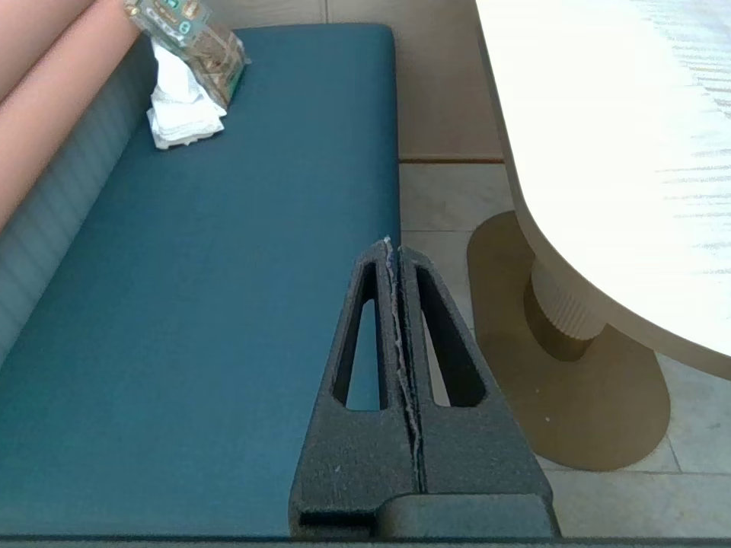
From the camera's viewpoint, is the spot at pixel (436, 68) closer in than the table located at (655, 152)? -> No.
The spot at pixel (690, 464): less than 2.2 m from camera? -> Yes.
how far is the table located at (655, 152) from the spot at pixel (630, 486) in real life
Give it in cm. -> 77.0 cm.
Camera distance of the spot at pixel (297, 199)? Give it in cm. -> 76.7 cm.
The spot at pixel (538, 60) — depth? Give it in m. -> 0.499 m.
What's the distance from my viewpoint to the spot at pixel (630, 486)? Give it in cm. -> 93.3 cm.
